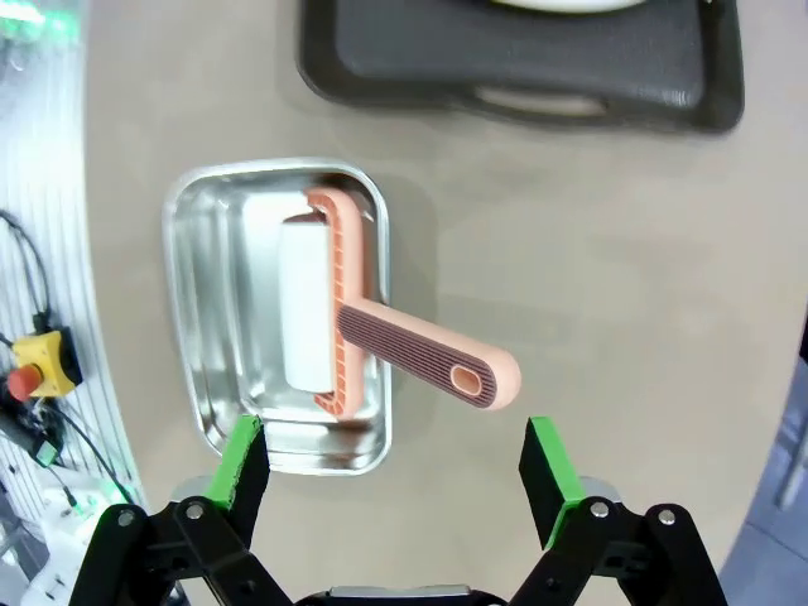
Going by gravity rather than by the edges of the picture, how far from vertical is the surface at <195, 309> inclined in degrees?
1 degree.
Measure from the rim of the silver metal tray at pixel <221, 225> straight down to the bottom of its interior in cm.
5.7cm.
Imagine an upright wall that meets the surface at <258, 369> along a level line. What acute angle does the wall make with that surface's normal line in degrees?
5 degrees.
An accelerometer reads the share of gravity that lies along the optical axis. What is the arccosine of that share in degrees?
15 degrees.
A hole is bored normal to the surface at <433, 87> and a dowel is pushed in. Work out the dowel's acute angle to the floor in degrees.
43 degrees.
